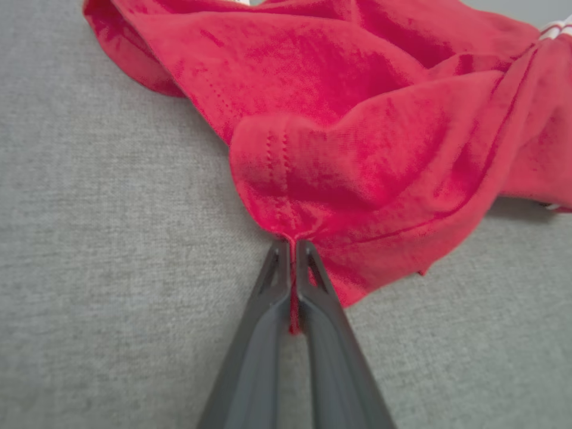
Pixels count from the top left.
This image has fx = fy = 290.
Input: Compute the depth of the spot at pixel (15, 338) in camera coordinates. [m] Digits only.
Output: 0.075
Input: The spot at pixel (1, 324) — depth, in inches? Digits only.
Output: 3.0
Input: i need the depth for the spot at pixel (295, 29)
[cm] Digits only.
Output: 13.8
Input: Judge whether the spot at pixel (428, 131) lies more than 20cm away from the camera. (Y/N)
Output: N
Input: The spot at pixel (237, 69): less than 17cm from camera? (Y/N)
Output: Y
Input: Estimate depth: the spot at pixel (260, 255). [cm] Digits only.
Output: 10.5
